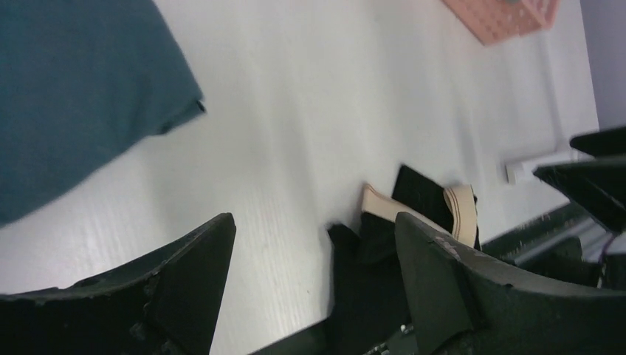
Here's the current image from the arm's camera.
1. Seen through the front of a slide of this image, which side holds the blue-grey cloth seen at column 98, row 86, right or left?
Left
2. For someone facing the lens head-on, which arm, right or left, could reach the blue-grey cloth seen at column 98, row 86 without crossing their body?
Right
